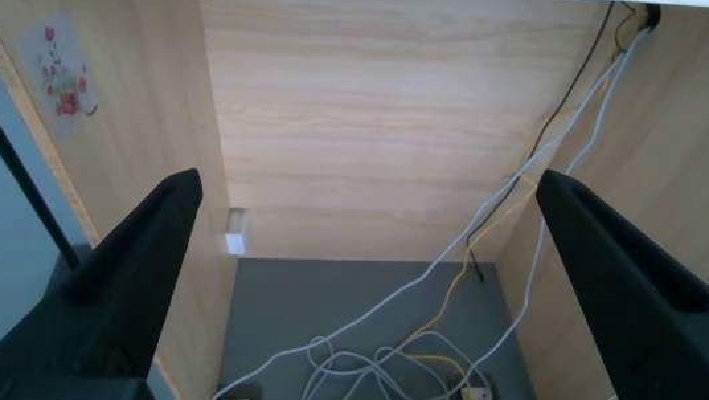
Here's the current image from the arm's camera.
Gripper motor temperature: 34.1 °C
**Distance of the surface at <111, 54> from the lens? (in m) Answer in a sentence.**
The depth is 0.45m.

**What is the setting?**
It is the space under a desk or inside a cabinet, with light wood panels and a grey floor.

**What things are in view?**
There are white, yellow and black cables, wood panels, a floral sticker, a small white block and two black gripper fingers.

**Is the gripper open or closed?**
The gripper is open, with its two fingers wide apart.

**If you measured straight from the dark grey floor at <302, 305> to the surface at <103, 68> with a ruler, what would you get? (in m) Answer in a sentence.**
I get 0.87m.

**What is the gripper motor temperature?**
The gripper motor temperature is 34.1 °C.

